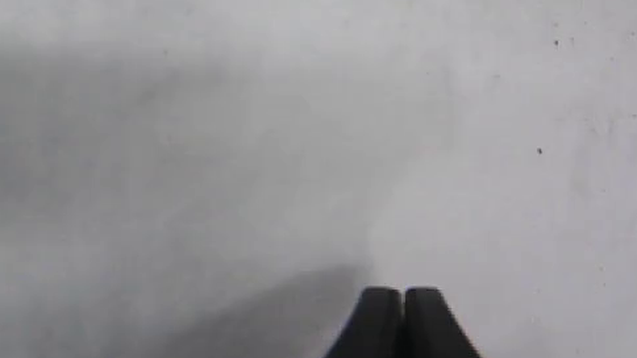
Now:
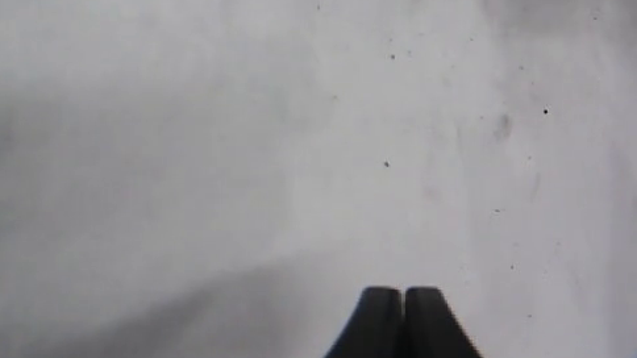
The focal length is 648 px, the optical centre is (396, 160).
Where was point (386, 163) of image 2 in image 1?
[538, 150]
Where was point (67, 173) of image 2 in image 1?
[265, 120]
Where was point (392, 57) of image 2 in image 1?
[556, 43]
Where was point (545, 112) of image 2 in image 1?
out of view
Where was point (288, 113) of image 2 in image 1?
[457, 88]
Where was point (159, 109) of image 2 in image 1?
[346, 69]
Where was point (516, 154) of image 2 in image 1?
out of view
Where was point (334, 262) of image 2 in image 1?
[484, 244]
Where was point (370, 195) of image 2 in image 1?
[523, 181]
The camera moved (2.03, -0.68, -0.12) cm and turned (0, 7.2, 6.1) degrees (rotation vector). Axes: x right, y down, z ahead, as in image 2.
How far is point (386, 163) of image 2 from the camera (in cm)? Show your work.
Match in image 1: (538, 150)
Lens distortion: small
Corrected for the turn = (538, 150) rotated by (0, -7.2, -6.1) degrees = (453, 140)
Parallax in x = 453 − 386 = 67 px
Pixels from centre = 453 − 396 = 57 px
Depth = (focal length × move right − pixels from centre × move ahead) / parallax = (648 × 2.03 − 57 × (-0.12)) / 67 = (1315.44 − (-6.84)) / 67 = 1322.28 / 67 = 19.7 cm
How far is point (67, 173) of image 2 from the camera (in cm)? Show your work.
Match in image 1: (265, 120)
Lens distortion: small
Corrected for the turn = (265, 120) rotated by (0, -7.2, -6.1) degrees = (174, 138)
Parallax in x = 174 − 67 = 107 px
Pixels from centre = 174 − 396 = -222 px
Depth = (focal length × move right − pixels from centre × move ahead) / parallax = (648 × 2.03 − (-222) × (-0.12)) / 107 = (1315.44 − 26.64) / 107 = 1288.8 / 107 = 12.0 cm
